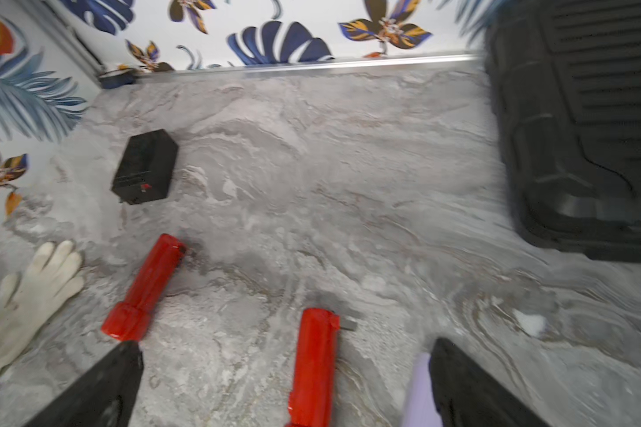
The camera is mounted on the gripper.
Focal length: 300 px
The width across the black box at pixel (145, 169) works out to 3.1 inches.
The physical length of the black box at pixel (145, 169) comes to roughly 4.4 inches.
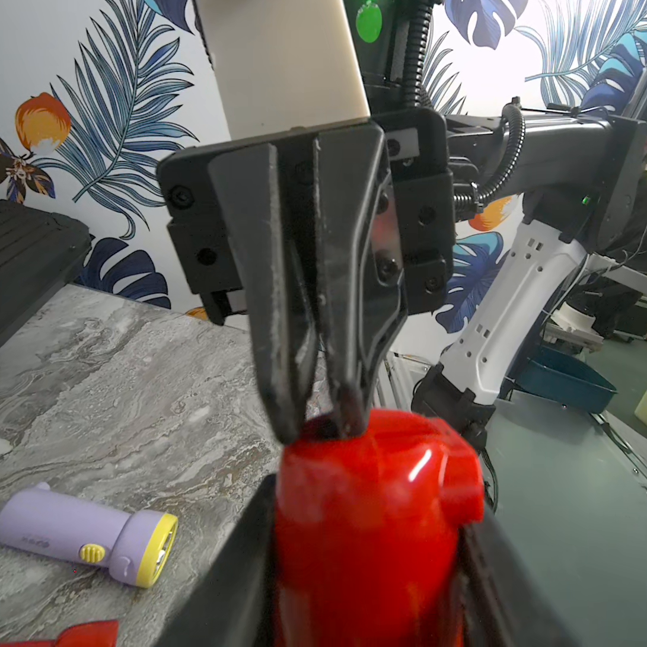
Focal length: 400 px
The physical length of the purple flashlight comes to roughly 5.0 inches.
